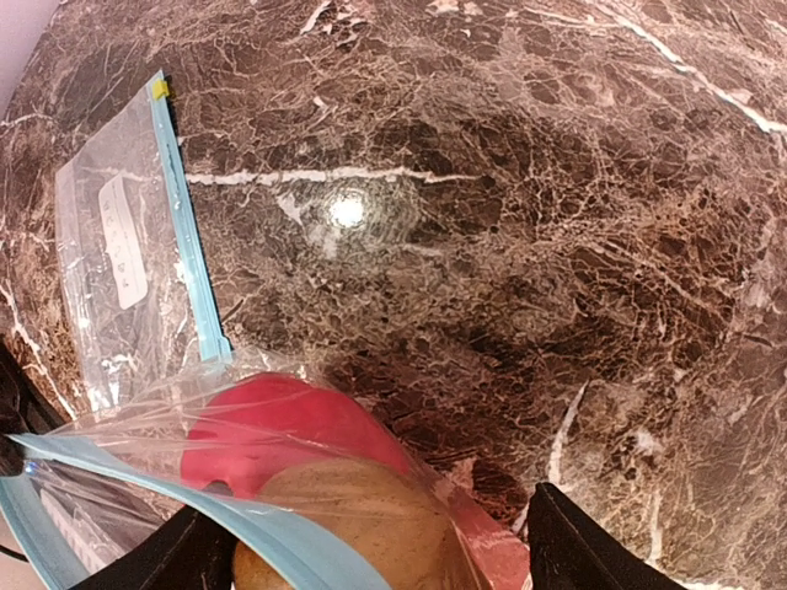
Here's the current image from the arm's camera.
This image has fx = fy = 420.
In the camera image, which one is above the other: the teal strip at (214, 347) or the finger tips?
In the camera image, the teal strip at (214, 347) is above the finger tips.
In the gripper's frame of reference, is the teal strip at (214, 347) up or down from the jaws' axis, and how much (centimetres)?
The gripper's vertical error to the teal strip at (214, 347), expressed in its own frame, is 2.1 centimetres down.
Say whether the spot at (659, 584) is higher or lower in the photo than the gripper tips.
In the photo, the spot at (659, 584) appears lower than the gripper tips.
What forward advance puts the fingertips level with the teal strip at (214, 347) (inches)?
Close to 4.2 inches.
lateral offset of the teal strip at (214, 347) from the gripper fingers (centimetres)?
8.4 centimetres left to line up with the teal strip at (214, 347).
